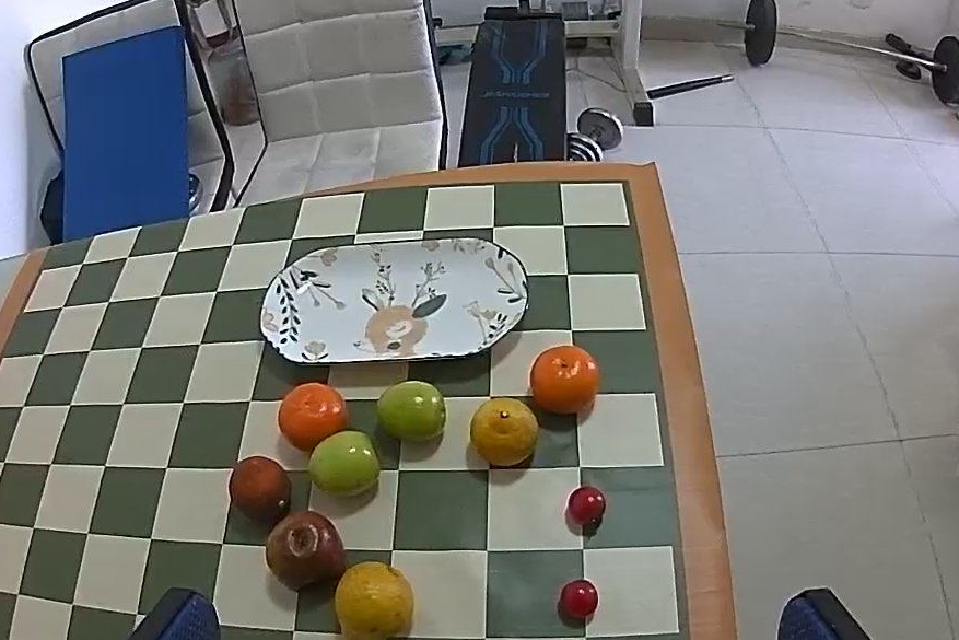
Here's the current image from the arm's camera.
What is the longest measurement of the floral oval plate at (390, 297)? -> Approximately 280 mm.
